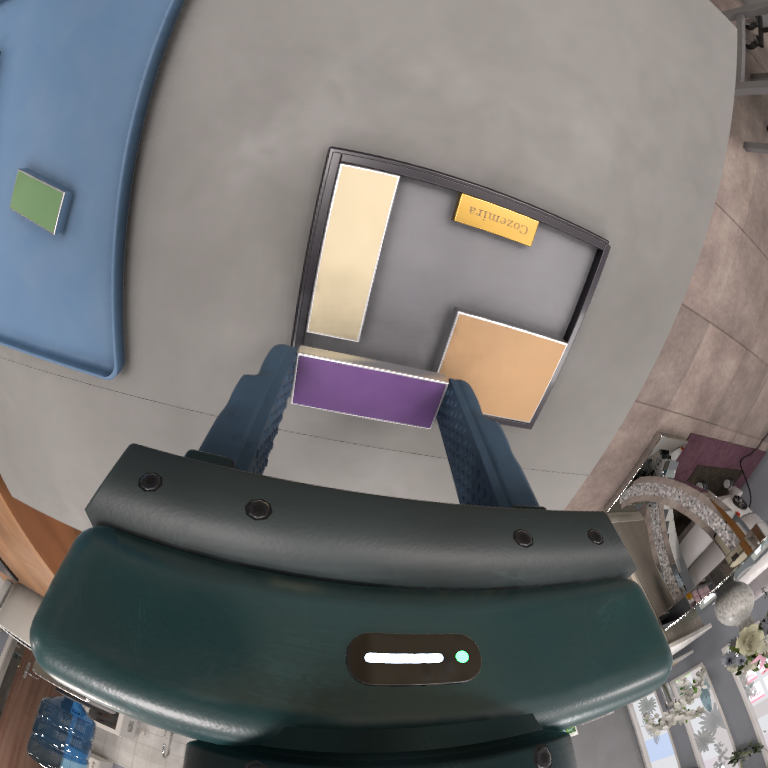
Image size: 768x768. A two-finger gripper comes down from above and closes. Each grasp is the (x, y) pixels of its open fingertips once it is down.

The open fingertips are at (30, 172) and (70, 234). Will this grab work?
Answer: No

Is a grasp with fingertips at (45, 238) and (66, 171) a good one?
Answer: Yes

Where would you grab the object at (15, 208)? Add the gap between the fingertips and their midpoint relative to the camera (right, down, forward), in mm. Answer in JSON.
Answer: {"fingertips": [[34, 236], [53, 158]], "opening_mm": 48, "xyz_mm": [-193, -105, 116]}

